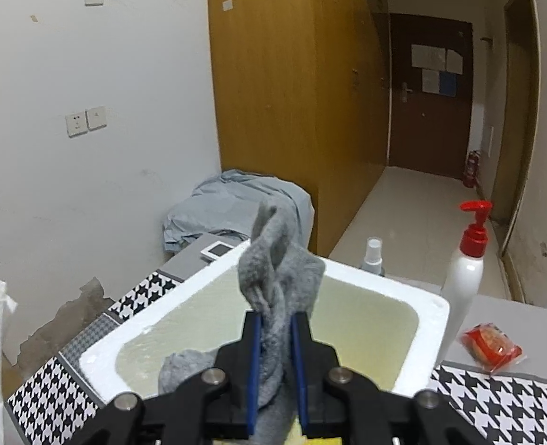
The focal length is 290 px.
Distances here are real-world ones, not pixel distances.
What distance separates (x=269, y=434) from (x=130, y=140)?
123.0 cm

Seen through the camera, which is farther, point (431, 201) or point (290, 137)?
point (431, 201)

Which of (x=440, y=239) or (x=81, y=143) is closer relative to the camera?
(x=81, y=143)

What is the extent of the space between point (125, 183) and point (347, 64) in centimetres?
138.6

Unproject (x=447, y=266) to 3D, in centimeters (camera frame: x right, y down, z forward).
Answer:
(114.1, 26.6, 164.2)

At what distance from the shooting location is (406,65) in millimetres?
2899

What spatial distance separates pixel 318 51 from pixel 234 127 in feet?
1.991

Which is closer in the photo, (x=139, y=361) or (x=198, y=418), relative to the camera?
(x=198, y=418)

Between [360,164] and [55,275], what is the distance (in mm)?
2120

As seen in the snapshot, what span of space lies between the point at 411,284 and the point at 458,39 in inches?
142.72

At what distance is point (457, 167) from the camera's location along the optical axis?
10.157 feet

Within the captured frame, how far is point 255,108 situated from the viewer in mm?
1390

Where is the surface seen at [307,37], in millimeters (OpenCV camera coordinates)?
(148, -834, 1101)

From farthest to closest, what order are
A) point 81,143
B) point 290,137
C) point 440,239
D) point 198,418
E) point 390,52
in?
point 390,52, point 440,239, point 290,137, point 81,143, point 198,418

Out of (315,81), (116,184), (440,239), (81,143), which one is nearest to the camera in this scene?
(81,143)

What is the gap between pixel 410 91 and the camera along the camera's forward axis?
3023mm

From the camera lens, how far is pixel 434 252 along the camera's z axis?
5.901ft

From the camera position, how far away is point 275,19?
1118mm

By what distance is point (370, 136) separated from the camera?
2388mm

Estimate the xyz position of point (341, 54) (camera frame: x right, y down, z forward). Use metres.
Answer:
(0.381, -0.962, 1.414)

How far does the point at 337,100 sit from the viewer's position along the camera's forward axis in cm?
147.1

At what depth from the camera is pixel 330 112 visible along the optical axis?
4.637 feet

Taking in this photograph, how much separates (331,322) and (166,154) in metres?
1.263
